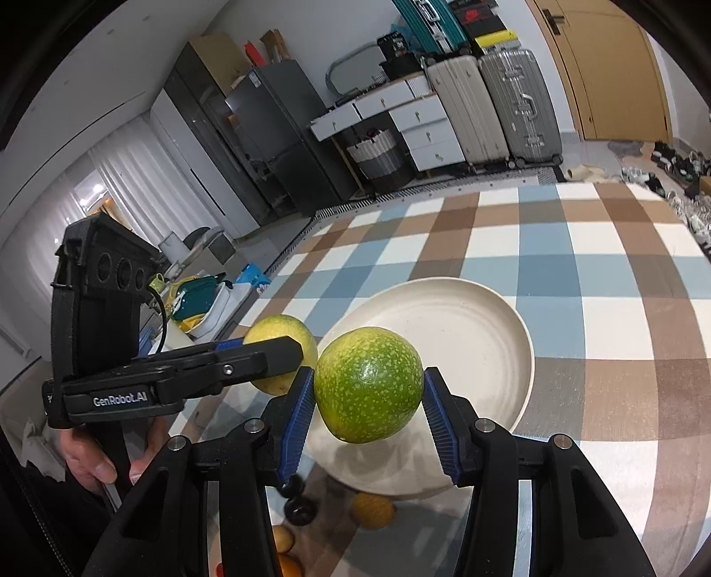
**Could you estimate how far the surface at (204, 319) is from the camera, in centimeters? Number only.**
72.5

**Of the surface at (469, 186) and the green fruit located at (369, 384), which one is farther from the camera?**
surface at (469, 186)

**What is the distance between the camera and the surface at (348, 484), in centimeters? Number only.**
15.1

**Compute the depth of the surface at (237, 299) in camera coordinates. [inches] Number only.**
32.2

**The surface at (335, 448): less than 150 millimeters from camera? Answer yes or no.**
No

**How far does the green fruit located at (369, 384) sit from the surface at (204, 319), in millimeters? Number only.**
803

